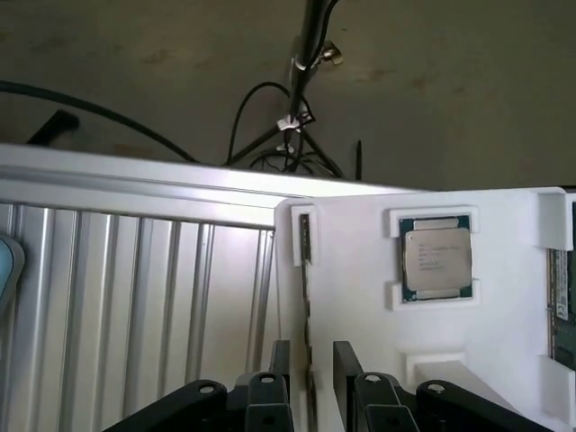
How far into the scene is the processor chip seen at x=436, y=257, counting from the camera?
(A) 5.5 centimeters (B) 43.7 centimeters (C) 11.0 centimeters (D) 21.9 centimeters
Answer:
(D) 21.9 centimeters
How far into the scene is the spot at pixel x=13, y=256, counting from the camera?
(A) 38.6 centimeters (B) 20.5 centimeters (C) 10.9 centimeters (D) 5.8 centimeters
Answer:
(B) 20.5 centimeters
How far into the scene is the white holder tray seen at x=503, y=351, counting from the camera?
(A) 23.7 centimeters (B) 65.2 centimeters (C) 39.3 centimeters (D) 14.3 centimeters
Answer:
(A) 23.7 centimeters
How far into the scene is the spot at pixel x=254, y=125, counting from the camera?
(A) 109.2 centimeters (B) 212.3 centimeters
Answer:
(A) 109.2 centimeters
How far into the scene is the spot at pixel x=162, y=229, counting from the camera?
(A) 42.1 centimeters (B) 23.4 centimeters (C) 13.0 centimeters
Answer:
(B) 23.4 centimeters
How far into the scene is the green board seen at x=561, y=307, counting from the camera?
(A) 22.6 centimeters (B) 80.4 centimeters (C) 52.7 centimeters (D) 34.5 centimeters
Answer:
(A) 22.6 centimeters
